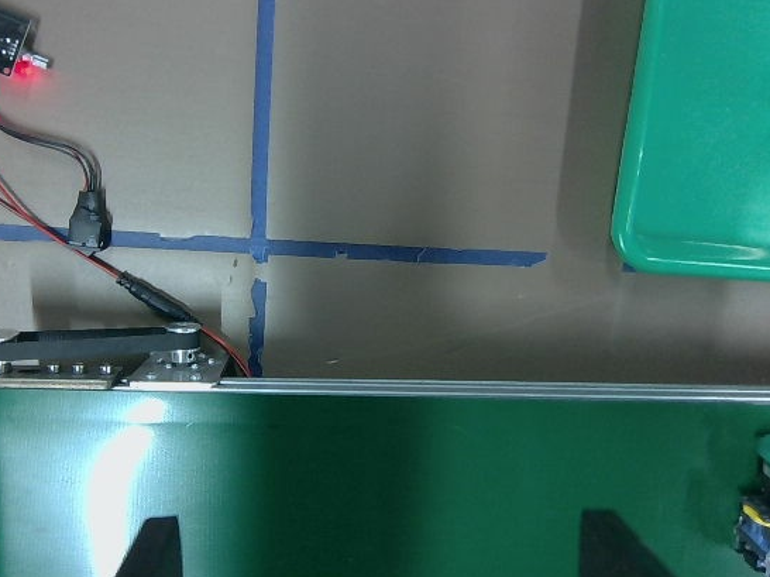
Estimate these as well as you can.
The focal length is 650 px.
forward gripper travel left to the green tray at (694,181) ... 0.27m
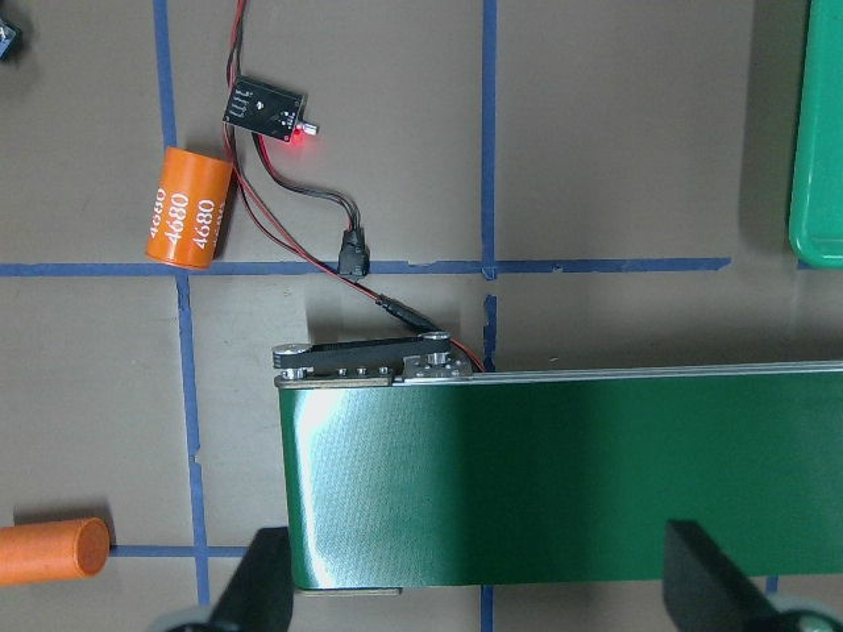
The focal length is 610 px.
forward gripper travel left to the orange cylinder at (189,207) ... 0.28m
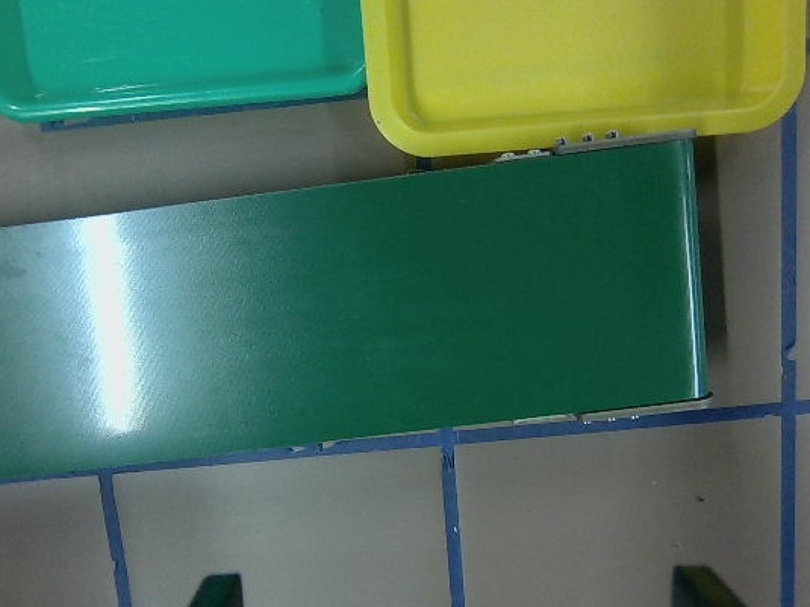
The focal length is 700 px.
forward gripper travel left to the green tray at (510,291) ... 0.26m
